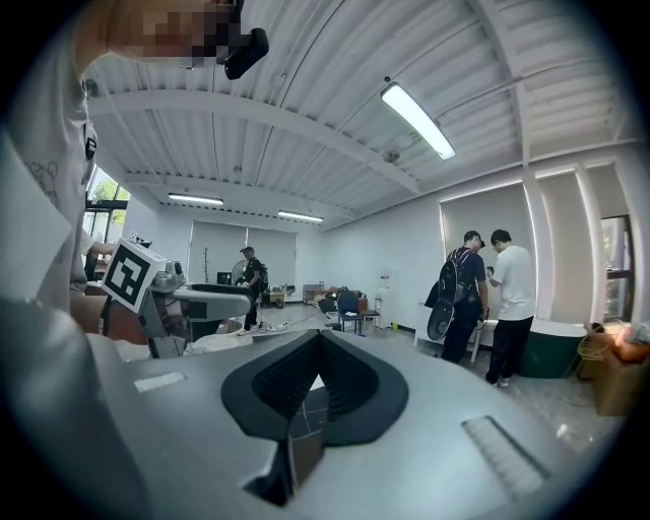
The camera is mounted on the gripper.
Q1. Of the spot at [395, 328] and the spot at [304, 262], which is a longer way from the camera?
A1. The spot at [304, 262], it's more distant.

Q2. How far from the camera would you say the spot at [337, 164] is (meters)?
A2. The camera is 2.18 m from the spot at [337, 164].

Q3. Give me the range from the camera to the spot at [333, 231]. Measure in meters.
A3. 5.24 m, roughly.

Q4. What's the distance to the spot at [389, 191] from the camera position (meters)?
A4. About 2.90 m from the camera.

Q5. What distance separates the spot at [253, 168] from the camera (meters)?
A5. I'd say 2.23 m.

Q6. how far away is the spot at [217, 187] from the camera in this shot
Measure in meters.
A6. About 2.52 m.

